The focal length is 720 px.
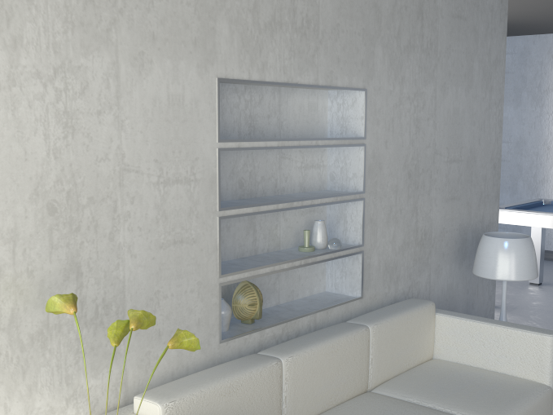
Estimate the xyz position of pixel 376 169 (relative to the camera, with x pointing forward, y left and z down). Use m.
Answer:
(3.43, -0.48, -0.18)

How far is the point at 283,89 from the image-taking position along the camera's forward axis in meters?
3.21

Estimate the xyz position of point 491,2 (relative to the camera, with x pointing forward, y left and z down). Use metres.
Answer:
(4.18, -1.26, -1.20)

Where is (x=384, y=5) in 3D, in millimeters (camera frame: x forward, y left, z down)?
(3368, -508, -946)

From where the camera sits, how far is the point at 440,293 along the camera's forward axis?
400 centimetres

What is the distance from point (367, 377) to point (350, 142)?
1042 millimetres

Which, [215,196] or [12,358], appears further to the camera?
[215,196]

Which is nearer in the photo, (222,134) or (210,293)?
(210,293)

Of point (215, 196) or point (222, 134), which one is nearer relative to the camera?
point (215, 196)

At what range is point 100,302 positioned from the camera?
91.9 inches

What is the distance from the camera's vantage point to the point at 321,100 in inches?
134

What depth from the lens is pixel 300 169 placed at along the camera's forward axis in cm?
334

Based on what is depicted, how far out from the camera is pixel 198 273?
2632 millimetres

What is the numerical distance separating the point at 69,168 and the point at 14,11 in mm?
462

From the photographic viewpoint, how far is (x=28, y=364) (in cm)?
217

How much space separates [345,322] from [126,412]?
114cm

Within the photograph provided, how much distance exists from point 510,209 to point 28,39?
14.8 feet

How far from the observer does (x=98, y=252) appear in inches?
91.0

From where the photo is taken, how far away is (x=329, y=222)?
351 cm

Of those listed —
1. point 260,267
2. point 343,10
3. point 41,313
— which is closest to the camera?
point 41,313

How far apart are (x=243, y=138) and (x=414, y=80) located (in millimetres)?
1068

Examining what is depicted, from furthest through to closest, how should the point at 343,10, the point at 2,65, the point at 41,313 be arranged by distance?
1. the point at 343,10
2. the point at 41,313
3. the point at 2,65

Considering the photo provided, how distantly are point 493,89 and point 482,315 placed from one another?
1.40 meters
